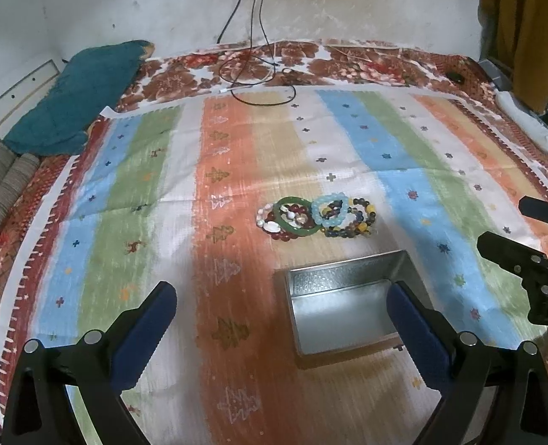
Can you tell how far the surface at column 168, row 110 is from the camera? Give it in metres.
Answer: 0.64 m.
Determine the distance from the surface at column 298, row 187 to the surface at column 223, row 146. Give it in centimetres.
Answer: 20 cm.
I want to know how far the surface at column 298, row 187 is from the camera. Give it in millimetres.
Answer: 434 mm.
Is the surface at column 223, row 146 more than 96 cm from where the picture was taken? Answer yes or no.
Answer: No.
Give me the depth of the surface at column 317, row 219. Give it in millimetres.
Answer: 382 mm.
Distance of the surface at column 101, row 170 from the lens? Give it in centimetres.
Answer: 49 cm.
